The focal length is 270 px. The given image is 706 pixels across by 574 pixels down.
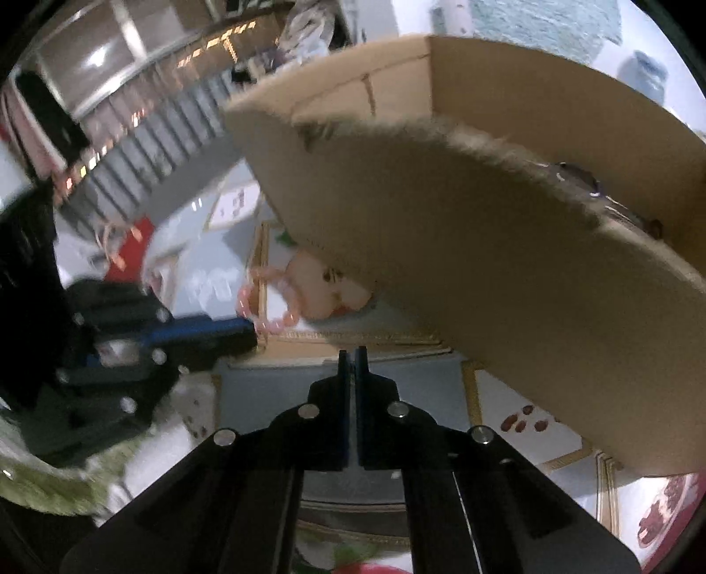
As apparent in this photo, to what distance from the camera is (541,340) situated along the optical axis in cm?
6.8

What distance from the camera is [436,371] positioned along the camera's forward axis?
0.13 meters

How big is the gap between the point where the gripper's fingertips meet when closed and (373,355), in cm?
1.6

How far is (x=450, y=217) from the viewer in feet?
0.20

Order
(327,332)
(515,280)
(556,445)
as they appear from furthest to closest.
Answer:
(327,332) → (556,445) → (515,280)

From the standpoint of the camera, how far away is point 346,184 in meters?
0.08

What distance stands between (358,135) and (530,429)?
0.14 meters

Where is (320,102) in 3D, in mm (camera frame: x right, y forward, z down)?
(-19, 147, -125)

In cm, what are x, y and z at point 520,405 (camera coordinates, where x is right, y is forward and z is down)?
(8.4, 10.6, 5.6)

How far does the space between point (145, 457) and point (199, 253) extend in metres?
0.19

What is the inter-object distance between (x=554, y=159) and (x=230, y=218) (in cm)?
32.1

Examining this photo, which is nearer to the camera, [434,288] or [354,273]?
[434,288]

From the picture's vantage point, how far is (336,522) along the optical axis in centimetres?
9.6

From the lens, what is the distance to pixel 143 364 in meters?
0.09

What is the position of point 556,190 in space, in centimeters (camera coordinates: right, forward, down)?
(3.5, 3.4, -1.7)

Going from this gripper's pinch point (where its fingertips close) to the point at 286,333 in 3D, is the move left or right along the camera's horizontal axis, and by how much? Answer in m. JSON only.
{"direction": "left", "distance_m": 0.040}

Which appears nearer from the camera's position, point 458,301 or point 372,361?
point 458,301

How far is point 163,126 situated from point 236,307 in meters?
2.42

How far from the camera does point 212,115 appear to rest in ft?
5.85

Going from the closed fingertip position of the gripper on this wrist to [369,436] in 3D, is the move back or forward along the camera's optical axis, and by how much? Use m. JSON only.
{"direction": "back", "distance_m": 0.058}

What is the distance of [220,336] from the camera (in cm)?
11.8

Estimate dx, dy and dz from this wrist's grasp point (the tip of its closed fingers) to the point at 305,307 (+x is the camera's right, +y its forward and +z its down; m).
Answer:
(-0.029, 0.038, -0.027)

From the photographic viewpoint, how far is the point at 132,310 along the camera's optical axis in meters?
0.11

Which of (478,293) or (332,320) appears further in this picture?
(332,320)

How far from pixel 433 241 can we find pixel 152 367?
12.3 cm

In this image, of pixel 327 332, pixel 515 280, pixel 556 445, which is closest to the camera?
pixel 515 280

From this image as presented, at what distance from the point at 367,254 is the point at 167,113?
2.52 metres
